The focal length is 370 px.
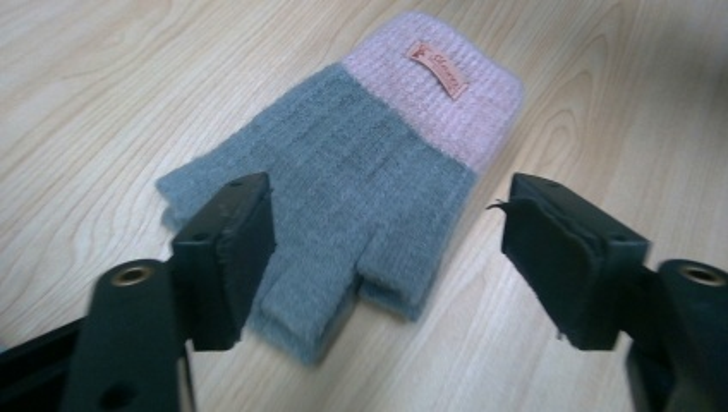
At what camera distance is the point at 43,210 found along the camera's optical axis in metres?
0.166

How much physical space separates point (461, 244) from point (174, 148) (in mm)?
149

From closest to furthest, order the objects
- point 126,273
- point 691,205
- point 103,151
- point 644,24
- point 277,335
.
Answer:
point 126,273 < point 277,335 < point 103,151 < point 691,205 < point 644,24

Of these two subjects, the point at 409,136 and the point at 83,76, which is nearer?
the point at 409,136

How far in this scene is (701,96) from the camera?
23.7 cm

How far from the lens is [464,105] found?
168mm

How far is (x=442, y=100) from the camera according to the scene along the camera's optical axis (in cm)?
16.8

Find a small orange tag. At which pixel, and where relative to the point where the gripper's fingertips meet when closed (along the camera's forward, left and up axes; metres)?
[438, 71], offset (0.054, -0.023, 0.062)

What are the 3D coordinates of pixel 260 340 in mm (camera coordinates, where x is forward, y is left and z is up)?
(154, 43, -56)

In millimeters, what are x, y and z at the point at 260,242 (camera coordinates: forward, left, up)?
(91, 26, -9)

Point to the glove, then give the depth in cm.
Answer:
(359, 172), 16.0 cm

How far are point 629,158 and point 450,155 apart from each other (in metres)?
0.123

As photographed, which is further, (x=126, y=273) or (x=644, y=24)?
(x=644, y=24)

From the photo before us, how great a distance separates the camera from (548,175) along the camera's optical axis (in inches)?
7.90

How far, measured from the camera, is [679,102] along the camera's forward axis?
23.3 centimetres

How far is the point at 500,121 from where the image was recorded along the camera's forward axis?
16.8 centimetres

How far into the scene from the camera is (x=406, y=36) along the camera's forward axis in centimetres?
17.1

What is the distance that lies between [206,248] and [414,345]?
0.116 metres

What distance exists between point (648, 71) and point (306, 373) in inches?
10.86
